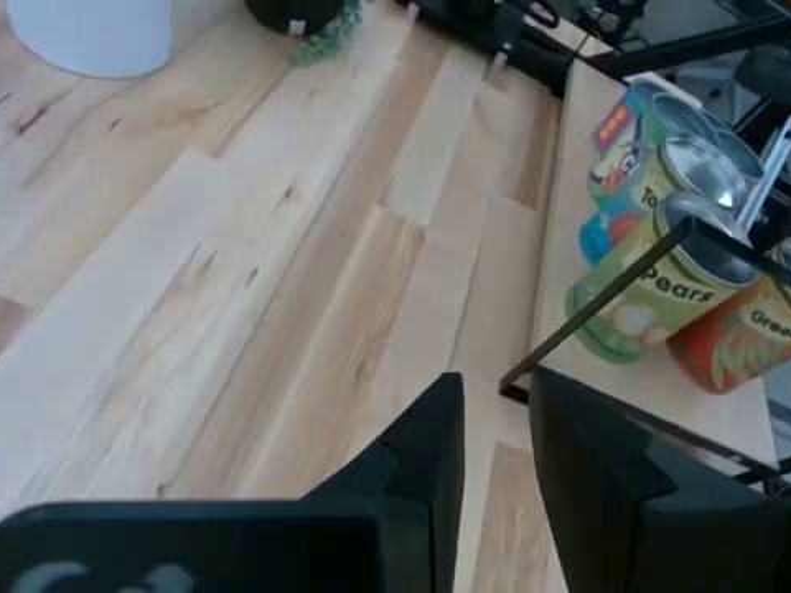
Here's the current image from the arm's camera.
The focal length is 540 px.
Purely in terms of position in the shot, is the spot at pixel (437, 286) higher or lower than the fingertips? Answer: higher
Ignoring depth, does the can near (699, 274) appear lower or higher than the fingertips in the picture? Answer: higher
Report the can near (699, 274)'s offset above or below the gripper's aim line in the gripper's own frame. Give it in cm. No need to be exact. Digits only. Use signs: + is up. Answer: -3
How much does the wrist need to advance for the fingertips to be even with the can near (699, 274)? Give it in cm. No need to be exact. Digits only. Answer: 17
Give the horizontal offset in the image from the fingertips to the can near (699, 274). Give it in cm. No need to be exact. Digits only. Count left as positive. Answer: -12
